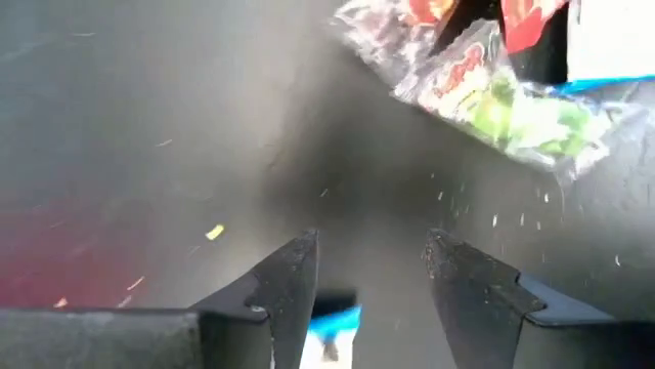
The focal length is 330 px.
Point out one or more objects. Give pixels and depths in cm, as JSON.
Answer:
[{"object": "white-and-blue bar", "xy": [330, 327], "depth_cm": 13.6}]

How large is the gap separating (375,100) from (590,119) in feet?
0.246

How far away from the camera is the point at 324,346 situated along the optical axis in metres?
0.137

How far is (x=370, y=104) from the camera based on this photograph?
12.5 centimetres

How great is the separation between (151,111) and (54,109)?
0.118ft

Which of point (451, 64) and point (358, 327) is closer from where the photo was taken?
point (451, 64)

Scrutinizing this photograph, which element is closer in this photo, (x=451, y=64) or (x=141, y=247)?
(x=451, y=64)

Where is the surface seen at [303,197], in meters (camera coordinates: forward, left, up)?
(0.131, 0.011, -0.004)

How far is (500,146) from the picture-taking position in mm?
113

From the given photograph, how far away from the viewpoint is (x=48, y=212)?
5.13 inches

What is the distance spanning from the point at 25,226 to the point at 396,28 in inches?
6.30

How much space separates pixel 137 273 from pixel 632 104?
0.682 feet

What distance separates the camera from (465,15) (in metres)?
0.107

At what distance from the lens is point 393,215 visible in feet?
0.439

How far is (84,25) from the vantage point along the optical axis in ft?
0.384

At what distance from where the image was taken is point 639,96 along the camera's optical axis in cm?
12.5

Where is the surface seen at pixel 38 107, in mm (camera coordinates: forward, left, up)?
(122, 109, 30)
